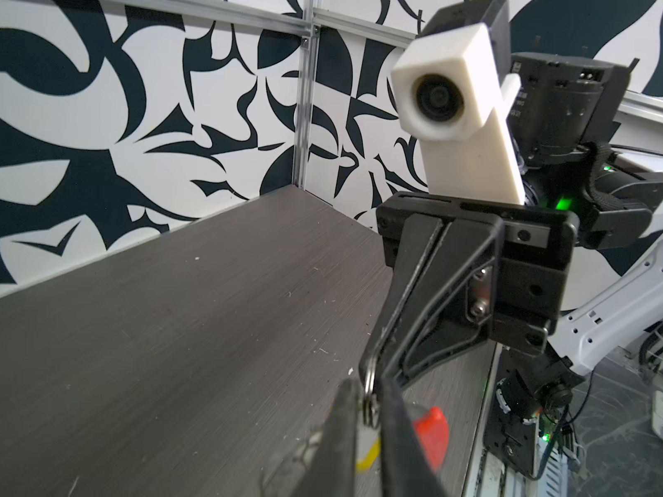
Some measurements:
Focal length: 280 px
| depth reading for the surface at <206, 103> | 25.5 inches |
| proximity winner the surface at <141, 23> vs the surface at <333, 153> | The surface at <141, 23> |
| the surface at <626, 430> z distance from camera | 17.0 inches |
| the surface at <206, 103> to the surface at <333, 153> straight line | 14.2 inches |
